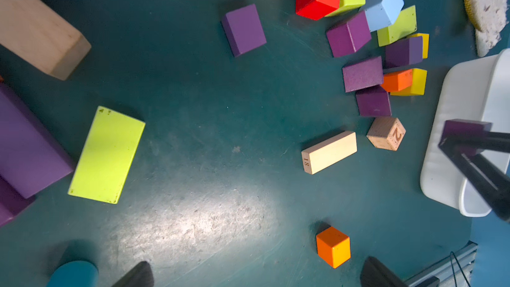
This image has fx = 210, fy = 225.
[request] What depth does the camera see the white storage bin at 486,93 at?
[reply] 29.7 cm
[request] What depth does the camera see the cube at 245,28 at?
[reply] 17.5 cm
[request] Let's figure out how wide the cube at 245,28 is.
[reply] 3.1 cm
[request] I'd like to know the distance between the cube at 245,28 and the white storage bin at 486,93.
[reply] 35.7 cm
